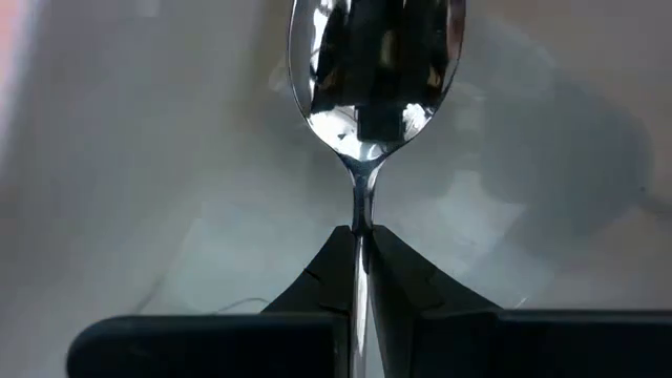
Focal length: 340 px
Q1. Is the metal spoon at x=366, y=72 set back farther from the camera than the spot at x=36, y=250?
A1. no

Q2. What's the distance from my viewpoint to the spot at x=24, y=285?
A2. 163 millimeters

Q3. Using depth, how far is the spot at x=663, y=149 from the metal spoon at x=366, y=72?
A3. 96 millimeters

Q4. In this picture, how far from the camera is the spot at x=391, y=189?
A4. 124 millimeters

